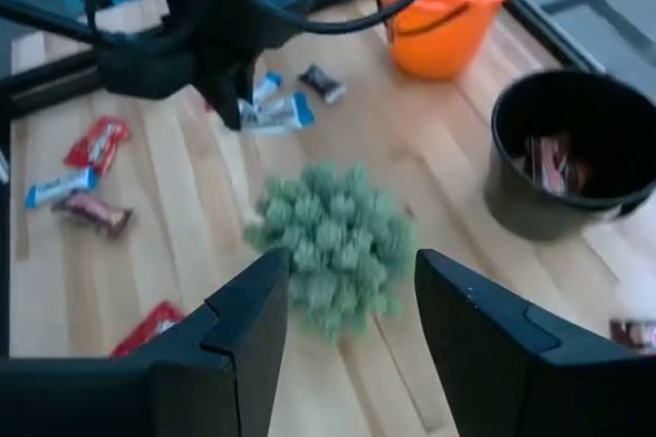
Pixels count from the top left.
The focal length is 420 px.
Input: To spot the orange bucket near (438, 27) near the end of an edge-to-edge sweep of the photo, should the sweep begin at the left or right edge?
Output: Left.
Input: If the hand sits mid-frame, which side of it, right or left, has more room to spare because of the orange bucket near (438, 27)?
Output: Left.
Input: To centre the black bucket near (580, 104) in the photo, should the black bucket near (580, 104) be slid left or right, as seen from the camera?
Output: Left.
